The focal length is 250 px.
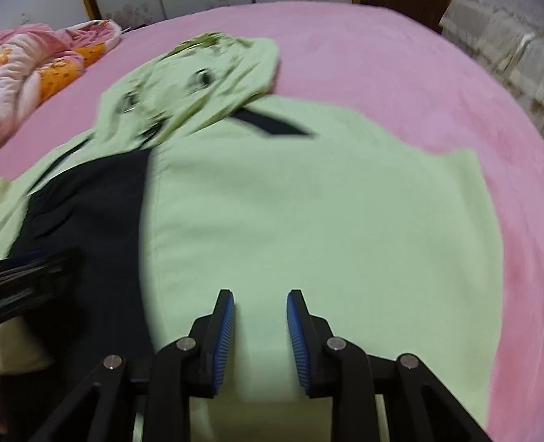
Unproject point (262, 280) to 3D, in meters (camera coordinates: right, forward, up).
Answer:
(-0.005, 0.142, -0.035)

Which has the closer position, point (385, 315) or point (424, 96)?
point (385, 315)

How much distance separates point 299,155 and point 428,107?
0.21m

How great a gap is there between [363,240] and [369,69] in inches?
11.63

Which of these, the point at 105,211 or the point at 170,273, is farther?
the point at 105,211

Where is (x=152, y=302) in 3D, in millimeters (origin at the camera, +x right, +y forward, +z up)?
(-73, 132, -49)

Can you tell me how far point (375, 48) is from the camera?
1.192 ft

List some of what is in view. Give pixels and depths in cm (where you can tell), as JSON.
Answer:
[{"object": "quilt", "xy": [17, 80]}, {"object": "green hoodie", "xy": [299, 217], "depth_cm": 16.3}]

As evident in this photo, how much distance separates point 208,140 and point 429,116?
9.78 inches

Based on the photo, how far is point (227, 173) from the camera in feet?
0.58

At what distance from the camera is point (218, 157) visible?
183 millimetres

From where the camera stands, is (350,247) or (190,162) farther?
(190,162)

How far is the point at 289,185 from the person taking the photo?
175 mm

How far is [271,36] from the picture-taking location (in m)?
0.42

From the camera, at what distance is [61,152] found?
246mm

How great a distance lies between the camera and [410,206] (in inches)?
6.23

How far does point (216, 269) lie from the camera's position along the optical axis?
14.5cm

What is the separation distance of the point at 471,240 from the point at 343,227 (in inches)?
3.89
